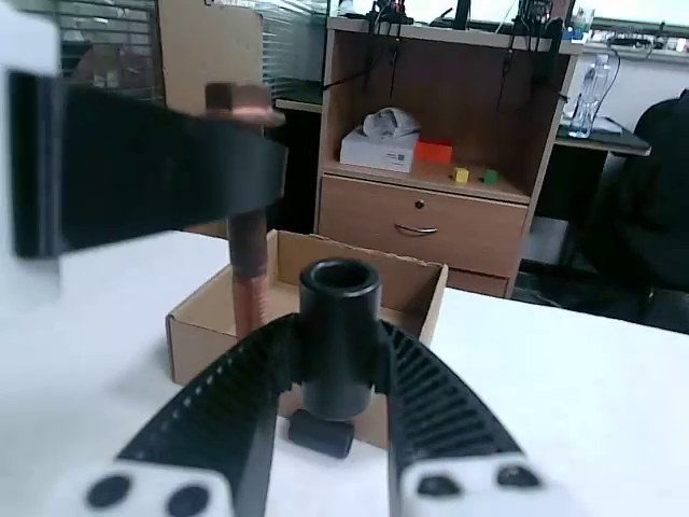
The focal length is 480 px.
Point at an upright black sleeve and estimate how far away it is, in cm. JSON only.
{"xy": [339, 333], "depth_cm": 12.1}
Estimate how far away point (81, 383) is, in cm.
35.2
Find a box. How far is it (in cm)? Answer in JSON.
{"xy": [199, 329], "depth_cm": 32.8}
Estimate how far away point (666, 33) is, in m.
1.893
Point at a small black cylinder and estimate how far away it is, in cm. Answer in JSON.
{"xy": [320, 435], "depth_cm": 30.8}
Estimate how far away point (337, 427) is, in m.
0.310
